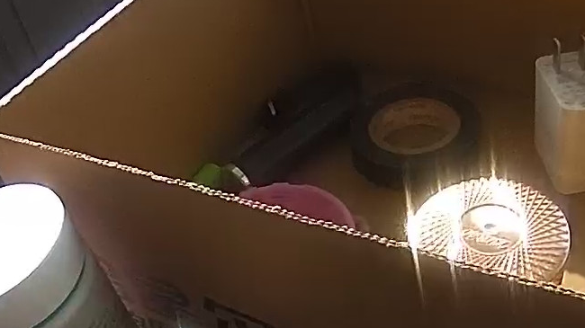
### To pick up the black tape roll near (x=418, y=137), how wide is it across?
2.4 inches

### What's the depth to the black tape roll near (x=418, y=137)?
12.2 inches

